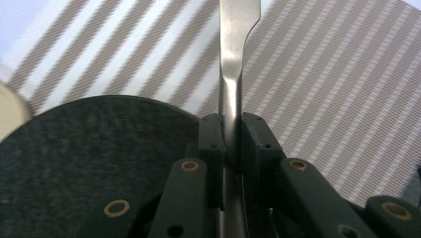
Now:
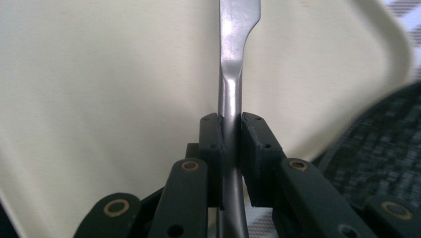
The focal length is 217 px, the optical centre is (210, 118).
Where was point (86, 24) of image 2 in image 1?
out of view
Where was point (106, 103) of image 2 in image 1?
out of view
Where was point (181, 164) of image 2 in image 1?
on the gripper
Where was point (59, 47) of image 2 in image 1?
out of view
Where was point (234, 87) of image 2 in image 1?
moved
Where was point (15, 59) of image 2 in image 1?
out of view
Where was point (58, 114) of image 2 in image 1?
out of view
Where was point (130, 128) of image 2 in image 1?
out of view
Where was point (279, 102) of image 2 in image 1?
out of view
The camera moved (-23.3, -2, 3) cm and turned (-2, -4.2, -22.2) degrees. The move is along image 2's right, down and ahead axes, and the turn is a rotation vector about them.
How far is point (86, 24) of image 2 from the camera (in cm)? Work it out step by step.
In image 1: out of view, so can't triangulate
Estimated depth ≈ 15.6 cm
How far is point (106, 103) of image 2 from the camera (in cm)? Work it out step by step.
In image 1: out of view, so can't triangulate
Estimated depth ≈ 15.1 cm
